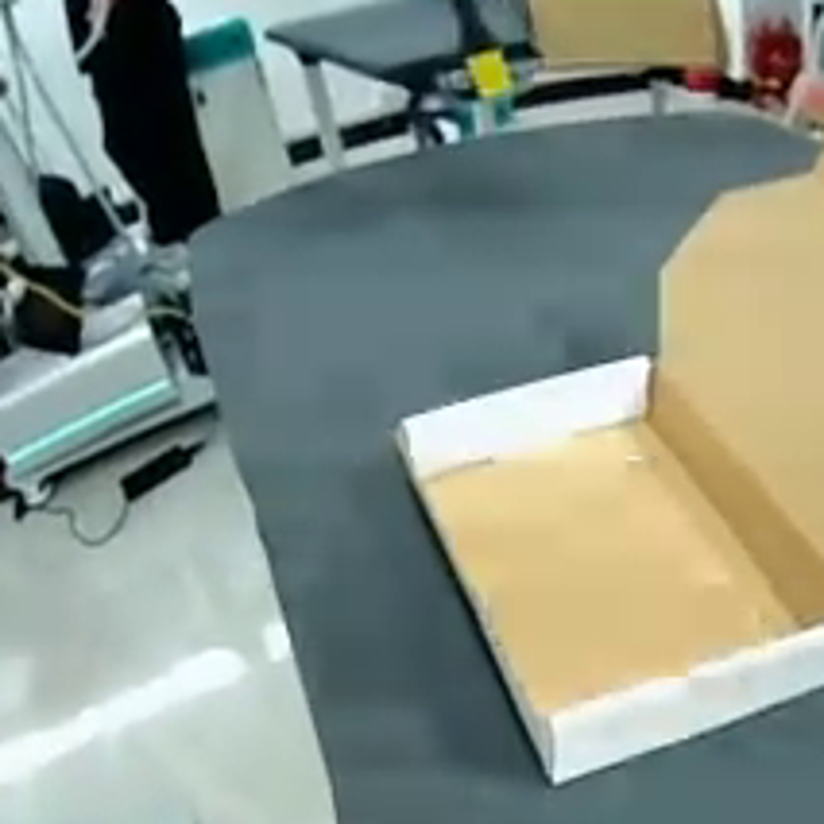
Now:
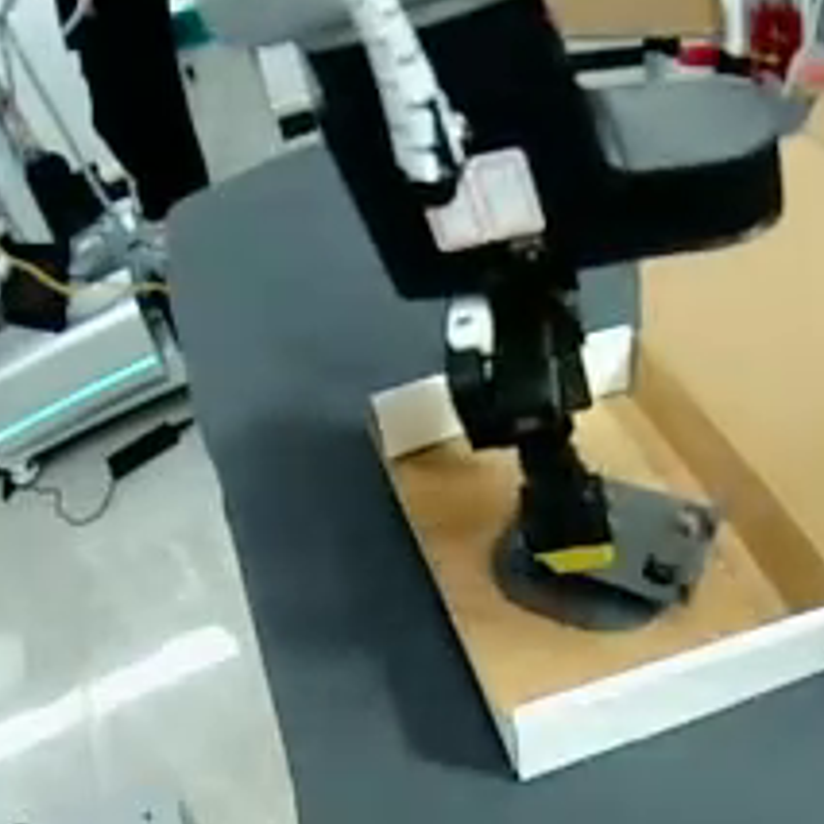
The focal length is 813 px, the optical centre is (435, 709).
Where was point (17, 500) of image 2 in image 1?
[30, 521]
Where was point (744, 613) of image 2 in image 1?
[759, 627]
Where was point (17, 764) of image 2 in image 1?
[30, 781]
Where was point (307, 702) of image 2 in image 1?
[345, 710]
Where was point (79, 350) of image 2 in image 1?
[92, 372]
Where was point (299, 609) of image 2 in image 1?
[335, 620]
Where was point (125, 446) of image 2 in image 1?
[138, 468]
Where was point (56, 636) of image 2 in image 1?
[67, 656]
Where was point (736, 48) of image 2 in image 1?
[739, 73]
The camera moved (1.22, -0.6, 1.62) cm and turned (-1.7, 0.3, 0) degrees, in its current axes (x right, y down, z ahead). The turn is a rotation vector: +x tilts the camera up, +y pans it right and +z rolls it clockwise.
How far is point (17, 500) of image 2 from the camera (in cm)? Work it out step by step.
Same point in image 1: (30, 521)
Lens distortion: too large to triangulate
Depth ≈ 169.7 cm
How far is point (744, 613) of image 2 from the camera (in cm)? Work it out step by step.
Same point in image 1: (759, 627)
Lens distortion: too large to triangulate
Depth ≈ 32.9 cm
